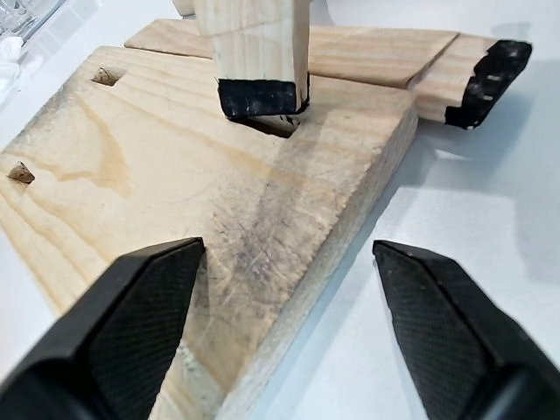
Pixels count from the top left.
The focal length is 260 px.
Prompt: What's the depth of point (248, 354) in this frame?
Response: 7.8 centimeters

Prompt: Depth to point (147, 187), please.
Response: 12.1 centimeters

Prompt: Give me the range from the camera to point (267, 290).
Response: 8.4 centimeters

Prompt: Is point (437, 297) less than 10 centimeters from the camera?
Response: yes

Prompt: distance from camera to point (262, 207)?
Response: 9.5 centimeters

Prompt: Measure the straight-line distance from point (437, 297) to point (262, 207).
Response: 6.0 centimeters

